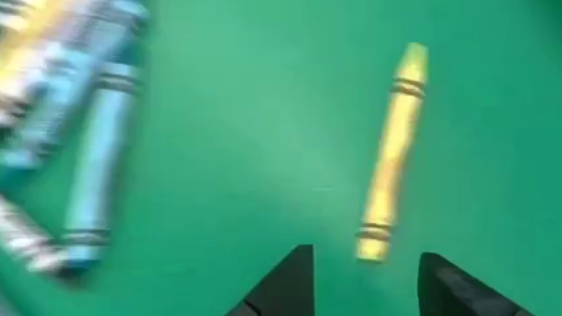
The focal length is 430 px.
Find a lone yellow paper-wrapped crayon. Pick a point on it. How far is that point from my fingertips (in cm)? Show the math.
Where the fingertips would meet: pixel (370, 271), depth ≈ 10.9 cm
Lone yellow paper-wrapped crayon: pixel (388, 152), depth ≈ 16.0 cm
Ahead = object depth - fingertip depth = 16.0 - 10.9 = 5.1 cm
Right of the fingertips ≈ 1.2 cm
Down from the fingertips ≈ -3.5 cm
Total distance = √(ahead² + right² + down²) = √(5.1² + 1.2² + (-3.5)²) = 6.3 cm
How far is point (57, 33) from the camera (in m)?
0.163
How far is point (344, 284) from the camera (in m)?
0.159
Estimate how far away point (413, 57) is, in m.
0.168
